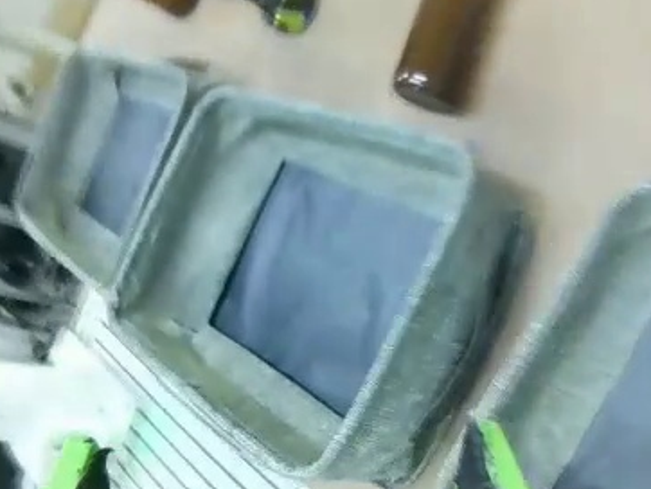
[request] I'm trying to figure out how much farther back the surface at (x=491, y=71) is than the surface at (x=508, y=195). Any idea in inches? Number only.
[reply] 2.5
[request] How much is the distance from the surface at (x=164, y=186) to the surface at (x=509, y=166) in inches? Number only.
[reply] 11.3
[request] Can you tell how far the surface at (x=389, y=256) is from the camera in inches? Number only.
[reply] 19.4
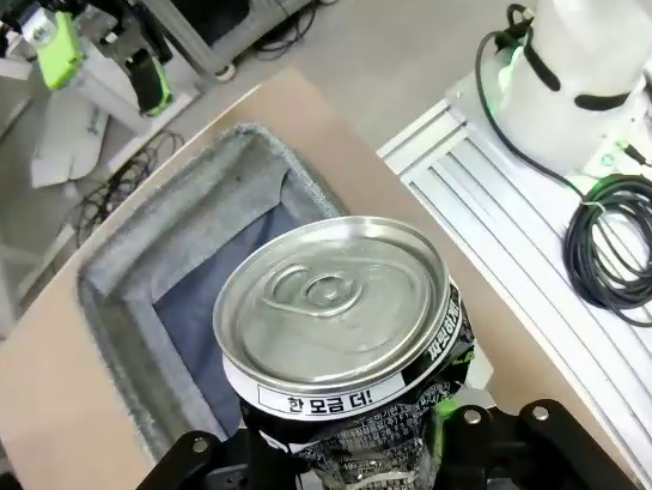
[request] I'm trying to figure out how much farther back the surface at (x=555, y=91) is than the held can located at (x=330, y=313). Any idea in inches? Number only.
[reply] 9.4
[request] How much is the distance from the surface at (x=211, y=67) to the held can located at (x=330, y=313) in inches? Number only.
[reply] 57.5
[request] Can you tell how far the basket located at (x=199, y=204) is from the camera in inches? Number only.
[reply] 14.1
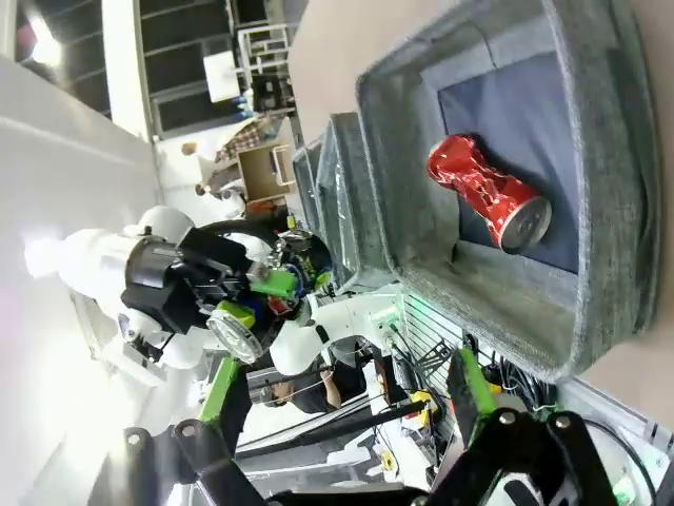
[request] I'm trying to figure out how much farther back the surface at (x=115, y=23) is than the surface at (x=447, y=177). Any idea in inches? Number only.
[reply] 136.5
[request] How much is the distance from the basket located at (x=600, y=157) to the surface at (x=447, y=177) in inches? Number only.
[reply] 7.1
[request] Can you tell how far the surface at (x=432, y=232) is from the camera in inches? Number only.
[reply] 17.8
